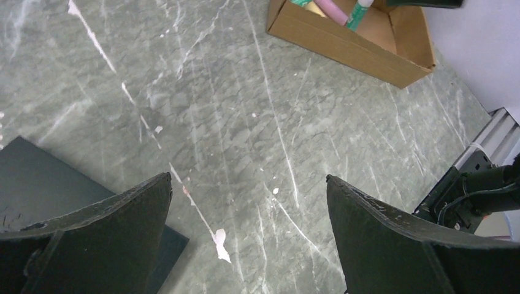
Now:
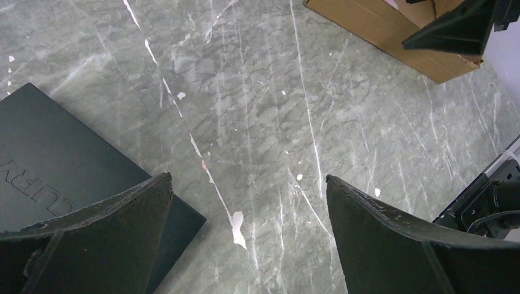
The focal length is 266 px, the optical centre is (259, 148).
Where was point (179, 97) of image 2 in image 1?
[157, 130]
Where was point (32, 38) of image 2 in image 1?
[19, 94]
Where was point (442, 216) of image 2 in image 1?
[417, 211]
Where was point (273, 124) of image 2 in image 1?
[246, 145]
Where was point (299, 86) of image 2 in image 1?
[268, 107]
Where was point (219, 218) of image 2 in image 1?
[203, 238]
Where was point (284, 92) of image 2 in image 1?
[254, 115]
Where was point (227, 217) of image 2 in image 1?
[211, 235]
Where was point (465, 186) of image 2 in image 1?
[437, 181]
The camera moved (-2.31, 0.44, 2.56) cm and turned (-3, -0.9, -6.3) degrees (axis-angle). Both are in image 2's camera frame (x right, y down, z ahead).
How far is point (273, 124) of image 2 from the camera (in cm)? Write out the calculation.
Same point in image 1: (246, 145)
Lens distortion: small
Without the rotation = (246, 145) rotated by (3, 0.9, 6.3) degrees = (251, 130)
Parallax in x = 251 - 273 = -22 px
Pixels from centre = 251 - 259 = -8 px
Depth = (focal length * move right - pixels from centre * move ahead) / parallax = (266 * (-2.31) - (-8) * 2.56) / (-22) = (-614.46 - (-20.48)) / (-22) = -593.98 / (-22) = 27.0 cm
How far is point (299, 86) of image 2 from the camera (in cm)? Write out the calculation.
Same point in image 1: (268, 107)
Lens distortion: small
Without the rotation = (268, 107) rotated by (3, 0.9, 6.3) degrees = (278, 94)
Parallax in x = 278 - 299 = -21 px
Pixels from centre = 278 - 259 = 19 px
Depth = (focal length * move right - pixels from centre * move ahead) / parallax = (266 * (-2.31) - 19 * 2.56) / (-21) = (-614.46 - 48.64) / (-21) = -663.1 / (-21) = 31.6 cm
